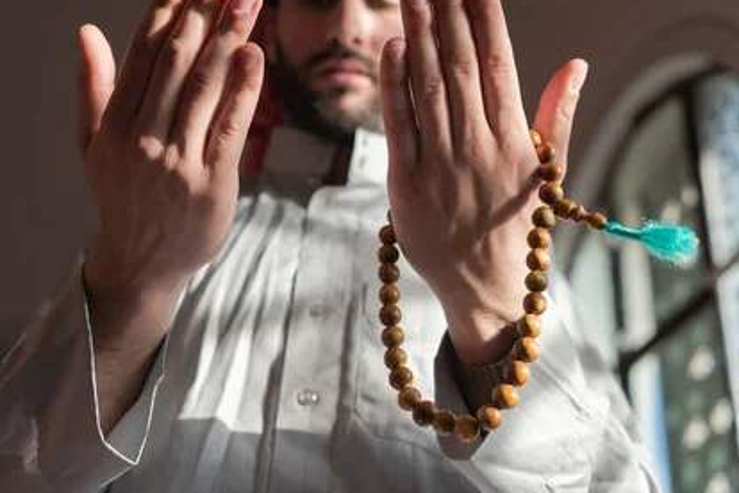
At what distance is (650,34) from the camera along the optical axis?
2.20m

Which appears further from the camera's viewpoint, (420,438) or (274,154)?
(274,154)

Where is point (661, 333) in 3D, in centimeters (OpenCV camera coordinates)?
(66, 20, 228)

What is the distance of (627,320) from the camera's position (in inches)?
97.2

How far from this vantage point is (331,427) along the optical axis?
2.72 feet

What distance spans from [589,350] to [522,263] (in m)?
0.25

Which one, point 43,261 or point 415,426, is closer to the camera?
point 415,426

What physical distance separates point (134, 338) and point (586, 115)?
6.46 feet

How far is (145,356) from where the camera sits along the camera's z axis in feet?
2.47

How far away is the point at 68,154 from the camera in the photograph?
361 centimetres

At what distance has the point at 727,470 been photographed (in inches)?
75.1

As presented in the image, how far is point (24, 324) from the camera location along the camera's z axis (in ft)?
13.0

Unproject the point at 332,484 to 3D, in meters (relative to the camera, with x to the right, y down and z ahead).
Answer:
(-0.03, 0.19, 0.80)

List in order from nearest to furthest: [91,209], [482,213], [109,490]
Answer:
[482,213]
[109,490]
[91,209]

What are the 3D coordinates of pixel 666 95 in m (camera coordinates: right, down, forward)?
(0.68, -0.35, 2.29)

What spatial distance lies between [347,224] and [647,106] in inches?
60.7

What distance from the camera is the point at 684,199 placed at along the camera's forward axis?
2.30m

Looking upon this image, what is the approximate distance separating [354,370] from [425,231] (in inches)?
7.9

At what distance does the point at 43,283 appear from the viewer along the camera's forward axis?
4.03 metres

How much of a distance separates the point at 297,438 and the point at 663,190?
5.96 feet

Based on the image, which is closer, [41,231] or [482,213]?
[482,213]

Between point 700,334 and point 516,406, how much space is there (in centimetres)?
155

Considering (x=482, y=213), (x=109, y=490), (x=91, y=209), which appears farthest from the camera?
(x=91, y=209)
